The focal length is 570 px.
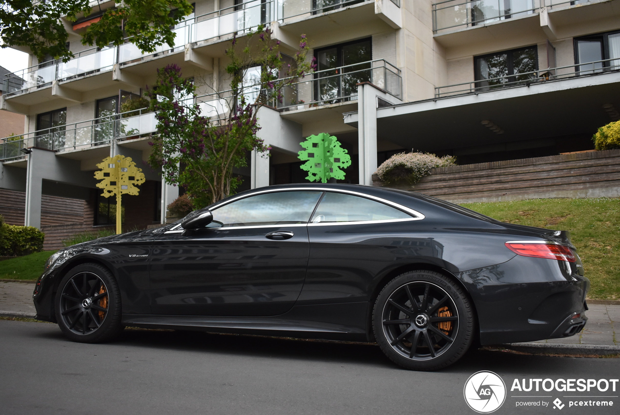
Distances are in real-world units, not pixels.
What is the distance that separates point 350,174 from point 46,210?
20.4 meters

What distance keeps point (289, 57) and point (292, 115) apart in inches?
108

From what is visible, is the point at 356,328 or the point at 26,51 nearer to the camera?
the point at 356,328

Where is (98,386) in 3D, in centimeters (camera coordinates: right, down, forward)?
(-141, 119, 379)

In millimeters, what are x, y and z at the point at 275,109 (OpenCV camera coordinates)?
(-1152, -3246, 18812)

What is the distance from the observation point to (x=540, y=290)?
394cm

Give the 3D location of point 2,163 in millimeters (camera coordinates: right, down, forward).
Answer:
(-14178, -2022, 26219)

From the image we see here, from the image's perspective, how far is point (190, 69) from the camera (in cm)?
2308

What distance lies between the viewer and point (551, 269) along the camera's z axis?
398 centimetres

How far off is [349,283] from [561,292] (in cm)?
153

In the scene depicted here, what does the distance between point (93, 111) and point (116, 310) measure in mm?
23262

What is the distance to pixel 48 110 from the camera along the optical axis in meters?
28.2

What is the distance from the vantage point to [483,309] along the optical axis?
4.03 m

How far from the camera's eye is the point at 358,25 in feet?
64.0

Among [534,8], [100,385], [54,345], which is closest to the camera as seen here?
[100,385]

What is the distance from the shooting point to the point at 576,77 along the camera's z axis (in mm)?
14484

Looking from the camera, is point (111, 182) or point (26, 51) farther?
point (26, 51)

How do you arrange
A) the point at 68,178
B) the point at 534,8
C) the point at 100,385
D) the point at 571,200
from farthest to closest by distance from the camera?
the point at 68,178
the point at 534,8
the point at 571,200
the point at 100,385

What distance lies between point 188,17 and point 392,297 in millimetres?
22270

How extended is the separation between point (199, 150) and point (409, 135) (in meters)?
9.33

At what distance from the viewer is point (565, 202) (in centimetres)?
1198

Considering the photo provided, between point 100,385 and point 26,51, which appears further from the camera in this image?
point 26,51

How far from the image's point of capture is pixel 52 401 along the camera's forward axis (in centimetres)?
343
